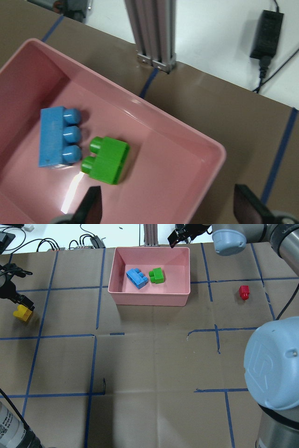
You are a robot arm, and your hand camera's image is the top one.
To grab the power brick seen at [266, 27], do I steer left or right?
right

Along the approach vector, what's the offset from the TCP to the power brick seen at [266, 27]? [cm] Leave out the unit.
30.4

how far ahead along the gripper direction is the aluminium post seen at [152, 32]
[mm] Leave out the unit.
159

